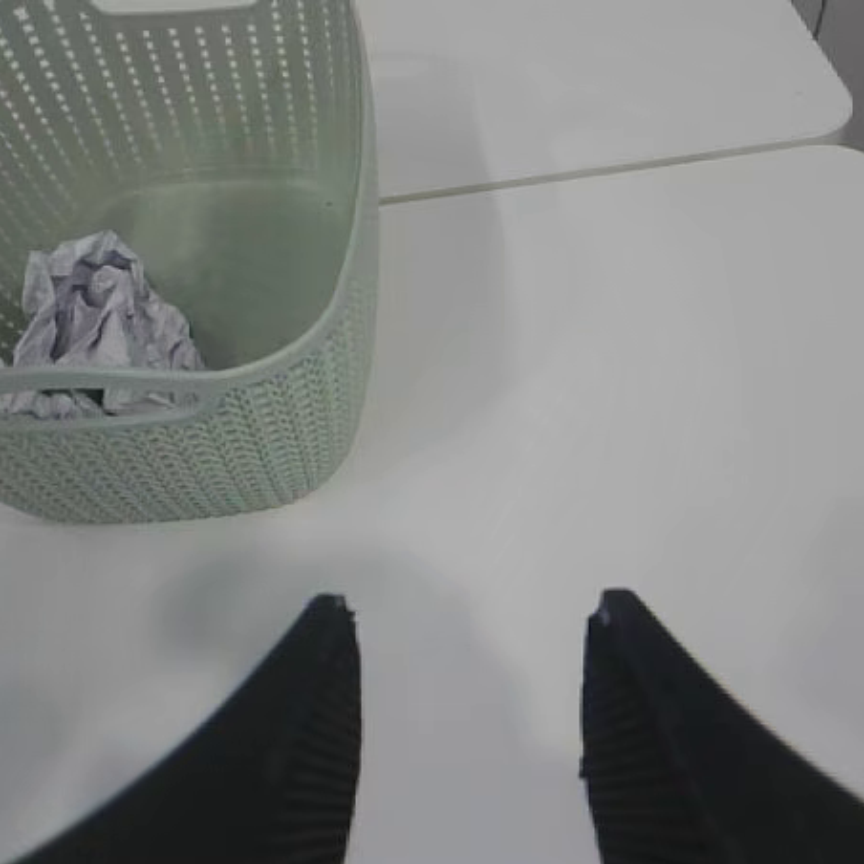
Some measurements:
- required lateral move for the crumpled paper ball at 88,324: Left.
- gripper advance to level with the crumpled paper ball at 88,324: 21cm.
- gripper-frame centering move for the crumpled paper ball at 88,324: Left: 13cm, then down: 3cm.
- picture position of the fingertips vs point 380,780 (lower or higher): Higher.
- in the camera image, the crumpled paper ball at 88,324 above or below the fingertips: Above.
